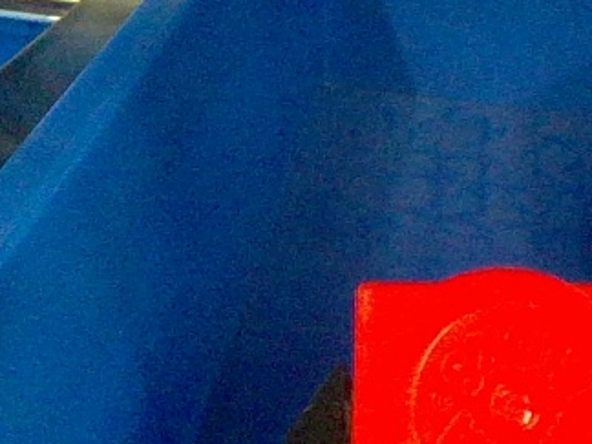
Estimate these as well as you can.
Measured from the camera, the closer of point (550, 285) and point (121, 194) is point (550, 285).
Between point (190, 83) and the red block at (499, 417), the more distant from the lens is point (190, 83).
The depth of point (139, 152) is 9.5 inches.
Point (174, 57) is at a depth of 10.2 inches.
Point (441, 165) has a depth from the camera of 18.7 inches.
In camera coordinates, point (357, 42) has a depth of 20.3 inches.
